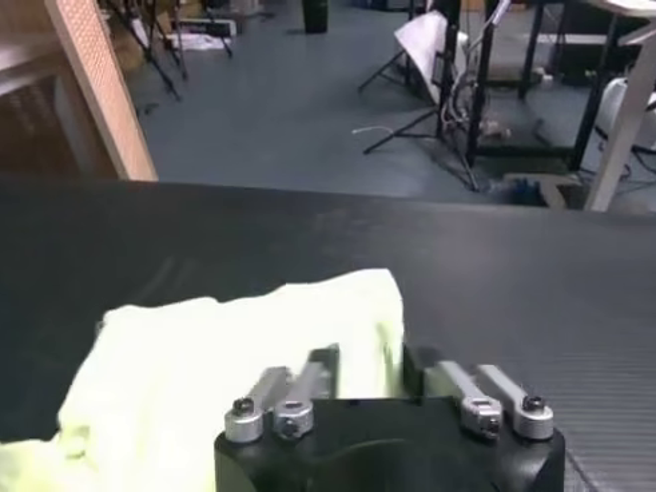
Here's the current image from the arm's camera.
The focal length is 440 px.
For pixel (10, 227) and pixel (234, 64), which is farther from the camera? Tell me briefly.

Probably pixel (234, 64).

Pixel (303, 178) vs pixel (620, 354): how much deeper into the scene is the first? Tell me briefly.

6.1 ft.

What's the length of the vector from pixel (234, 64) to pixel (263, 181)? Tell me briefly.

Around 6.8 ft.

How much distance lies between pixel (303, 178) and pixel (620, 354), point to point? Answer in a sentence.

That's roughly 6.2 ft.

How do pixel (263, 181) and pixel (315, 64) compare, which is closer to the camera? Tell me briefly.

Pixel (263, 181), it seems.

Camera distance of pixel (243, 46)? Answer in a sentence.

It's about 14.0 ft away.

